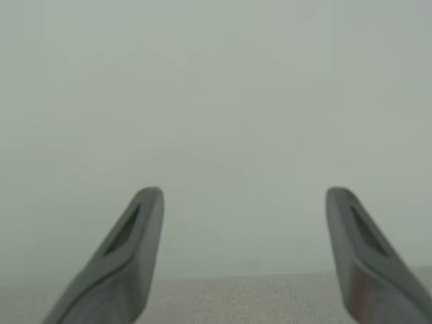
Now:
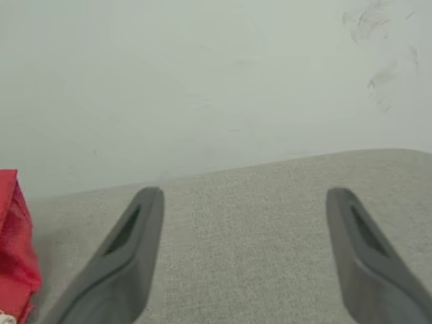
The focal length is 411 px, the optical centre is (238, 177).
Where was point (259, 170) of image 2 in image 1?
hidden
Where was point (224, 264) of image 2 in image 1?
out of view
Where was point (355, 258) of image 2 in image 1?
on the gripper
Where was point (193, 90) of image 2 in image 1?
[291, 186]
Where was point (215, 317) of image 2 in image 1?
out of view
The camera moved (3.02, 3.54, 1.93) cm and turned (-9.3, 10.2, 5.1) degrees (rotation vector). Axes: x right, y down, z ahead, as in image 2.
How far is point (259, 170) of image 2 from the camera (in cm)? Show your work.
Same point in image 1: hidden, so can't triangulate
Depth: about 43.9 cm
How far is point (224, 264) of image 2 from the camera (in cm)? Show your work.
Same point in image 1: out of view, so can't triangulate
Depth: about 29.3 cm
